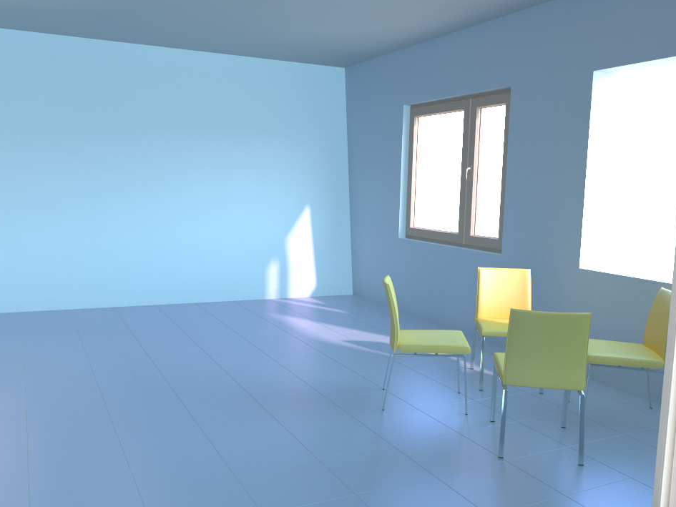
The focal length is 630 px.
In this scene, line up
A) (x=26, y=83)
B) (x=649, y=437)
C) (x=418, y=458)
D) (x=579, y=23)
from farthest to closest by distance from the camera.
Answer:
(x=26, y=83)
(x=579, y=23)
(x=649, y=437)
(x=418, y=458)

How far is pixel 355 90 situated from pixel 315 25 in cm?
172

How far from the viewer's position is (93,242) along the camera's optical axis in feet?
19.4

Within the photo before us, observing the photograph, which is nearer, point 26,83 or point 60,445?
point 60,445

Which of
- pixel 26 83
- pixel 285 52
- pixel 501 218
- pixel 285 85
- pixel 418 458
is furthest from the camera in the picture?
pixel 285 85

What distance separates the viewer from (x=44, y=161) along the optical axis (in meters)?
5.69

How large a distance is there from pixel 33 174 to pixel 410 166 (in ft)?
11.2

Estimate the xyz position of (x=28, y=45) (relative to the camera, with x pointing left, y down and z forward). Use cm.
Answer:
(275, -185, 566)

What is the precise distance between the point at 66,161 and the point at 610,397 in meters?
4.86

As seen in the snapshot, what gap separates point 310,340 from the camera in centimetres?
496

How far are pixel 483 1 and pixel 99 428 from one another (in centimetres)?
363

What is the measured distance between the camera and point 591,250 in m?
4.22

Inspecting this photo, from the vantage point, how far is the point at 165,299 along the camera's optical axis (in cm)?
624

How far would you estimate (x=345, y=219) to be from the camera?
703cm

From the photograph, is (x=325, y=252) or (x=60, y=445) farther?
(x=325, y=252)

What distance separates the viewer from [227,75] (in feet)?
21.2

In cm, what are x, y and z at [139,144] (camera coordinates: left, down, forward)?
(189, -104, 607)

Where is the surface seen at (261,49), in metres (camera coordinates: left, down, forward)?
(0.75, -1.99, 6.20)

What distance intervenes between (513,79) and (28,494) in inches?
158

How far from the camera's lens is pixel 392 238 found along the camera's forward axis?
20.6 ft

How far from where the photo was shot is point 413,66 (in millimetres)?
5866

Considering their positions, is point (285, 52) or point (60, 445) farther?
point (285, 52)

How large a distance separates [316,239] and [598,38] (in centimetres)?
363
